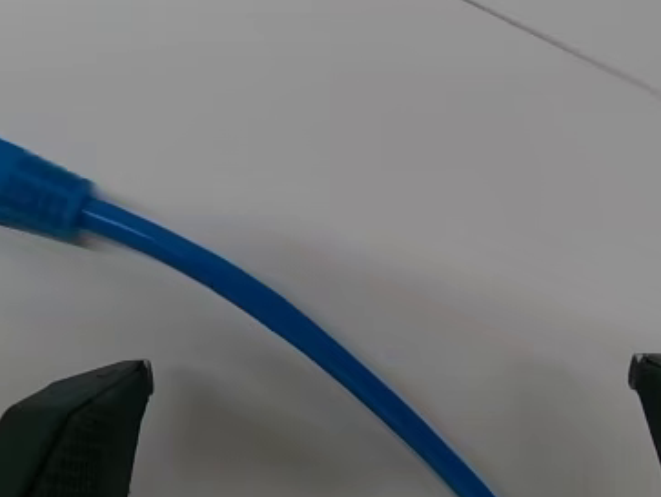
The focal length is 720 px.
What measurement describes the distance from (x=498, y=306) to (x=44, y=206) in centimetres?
8.9

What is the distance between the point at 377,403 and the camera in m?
0.130

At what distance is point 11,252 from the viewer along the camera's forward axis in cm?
12.2

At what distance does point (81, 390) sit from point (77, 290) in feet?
0.147

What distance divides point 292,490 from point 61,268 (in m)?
0.055

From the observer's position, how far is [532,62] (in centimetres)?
18.6

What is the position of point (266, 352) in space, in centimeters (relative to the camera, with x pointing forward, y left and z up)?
(12.8, 1.1, -1.9)

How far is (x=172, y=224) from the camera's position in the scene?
0.131 m

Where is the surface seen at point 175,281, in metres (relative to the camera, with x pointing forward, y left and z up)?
(0.128, 0.028, -0.006)

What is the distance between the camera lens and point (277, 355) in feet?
0.422

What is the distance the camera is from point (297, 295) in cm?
13.4

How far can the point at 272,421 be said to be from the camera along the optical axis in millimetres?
124

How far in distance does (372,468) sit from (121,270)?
0.057m

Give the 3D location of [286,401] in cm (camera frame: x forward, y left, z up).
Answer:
(12.6, 0.8, -2.7)

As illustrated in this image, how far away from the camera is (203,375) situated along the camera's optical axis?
0.402 ft

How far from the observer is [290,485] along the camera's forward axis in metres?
0.120

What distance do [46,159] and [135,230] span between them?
0.021m

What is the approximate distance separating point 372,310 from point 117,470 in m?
0.066
